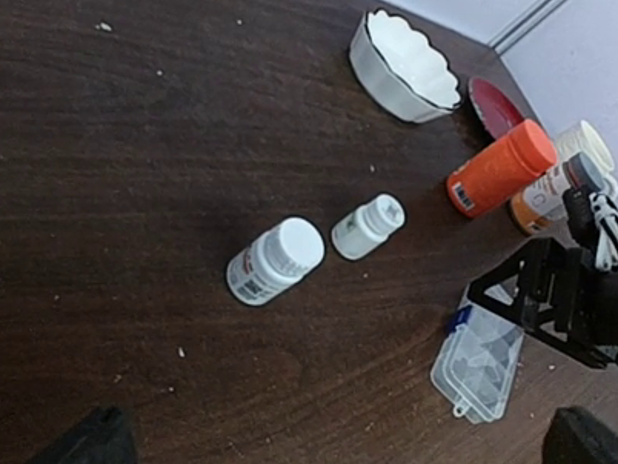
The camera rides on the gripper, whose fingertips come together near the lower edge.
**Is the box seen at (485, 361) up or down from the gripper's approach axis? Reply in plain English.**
To aim directly at the box seen at (485, 361), the end effector must shift, in its own frame, down.

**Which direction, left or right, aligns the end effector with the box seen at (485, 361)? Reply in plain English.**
To center on the box seen at (485, 361), the arm must translate right.

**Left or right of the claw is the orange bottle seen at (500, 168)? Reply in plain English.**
The side of the gripper that the orange bottle seen at (500, 168) is on is the right.

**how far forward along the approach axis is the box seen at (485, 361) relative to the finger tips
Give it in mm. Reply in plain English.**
Moving straight along its axis, the tool tip reaches the level of the box seen at (485, 361) after 222 mm.

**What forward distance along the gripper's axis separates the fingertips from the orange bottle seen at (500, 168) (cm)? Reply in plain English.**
The approach depth from the fingertips to the orange bottle seen at (500, 168) is about 37.2 cm.

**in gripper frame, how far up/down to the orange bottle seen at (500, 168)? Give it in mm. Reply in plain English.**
The up/down offset of the orange bottle seen at (500, 168) from the tool axis, in gripper coordinates, is 101 mm down.

